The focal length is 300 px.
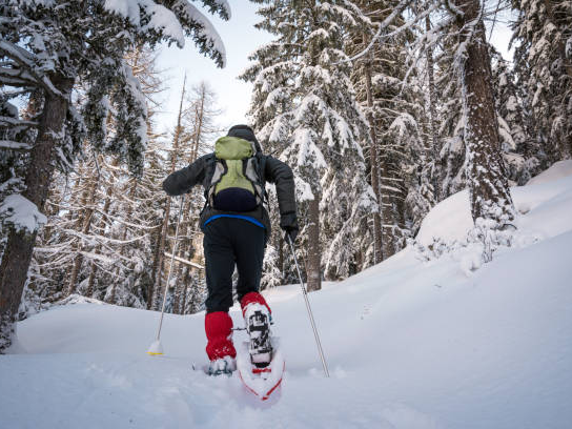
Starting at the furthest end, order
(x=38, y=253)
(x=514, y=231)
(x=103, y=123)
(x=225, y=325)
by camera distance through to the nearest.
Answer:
(x=38, y=253), (x=103, y=123), (x=514, y=231), (x=225, y=325)

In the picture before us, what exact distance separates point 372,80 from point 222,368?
14.5m

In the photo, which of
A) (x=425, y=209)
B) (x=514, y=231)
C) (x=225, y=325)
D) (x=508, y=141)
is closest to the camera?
(x=225, y=325)

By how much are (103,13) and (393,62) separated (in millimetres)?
12435

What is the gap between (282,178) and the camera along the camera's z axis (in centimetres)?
283

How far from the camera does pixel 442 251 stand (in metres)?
5.25

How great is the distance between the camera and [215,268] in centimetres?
252

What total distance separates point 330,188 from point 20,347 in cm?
1032

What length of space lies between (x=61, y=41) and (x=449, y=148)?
1487 cm

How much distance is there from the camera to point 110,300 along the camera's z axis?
16.6 meters

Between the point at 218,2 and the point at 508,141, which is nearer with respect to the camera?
the point at 218,2

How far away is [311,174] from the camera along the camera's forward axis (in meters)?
9.75

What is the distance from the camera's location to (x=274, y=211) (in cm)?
1144

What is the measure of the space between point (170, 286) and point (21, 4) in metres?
20.0

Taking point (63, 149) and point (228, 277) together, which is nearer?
point (228, 277)

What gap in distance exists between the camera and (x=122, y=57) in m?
5.16

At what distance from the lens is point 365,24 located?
35.8ft

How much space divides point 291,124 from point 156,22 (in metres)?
6.16

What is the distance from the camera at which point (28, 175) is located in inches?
180

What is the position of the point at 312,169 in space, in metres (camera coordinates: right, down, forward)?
(0.87, -1.43, 9.67)

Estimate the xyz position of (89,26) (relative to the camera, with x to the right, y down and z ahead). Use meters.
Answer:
(-3.13, -3.00, 4.88)

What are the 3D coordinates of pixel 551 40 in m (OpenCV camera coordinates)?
(12.46, -8.16, 13.99)

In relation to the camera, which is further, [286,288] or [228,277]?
[286,288]
